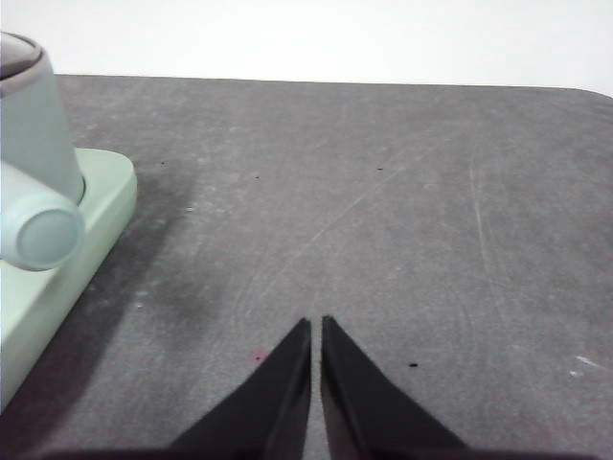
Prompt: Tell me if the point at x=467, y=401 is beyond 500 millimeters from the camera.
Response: no

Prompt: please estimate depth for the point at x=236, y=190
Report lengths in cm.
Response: 40.6

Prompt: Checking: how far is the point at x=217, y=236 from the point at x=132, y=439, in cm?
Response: 16.7

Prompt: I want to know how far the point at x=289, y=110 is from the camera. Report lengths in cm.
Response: 57.9

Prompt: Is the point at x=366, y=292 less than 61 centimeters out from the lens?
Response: yes

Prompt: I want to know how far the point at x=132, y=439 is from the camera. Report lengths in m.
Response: 0.210

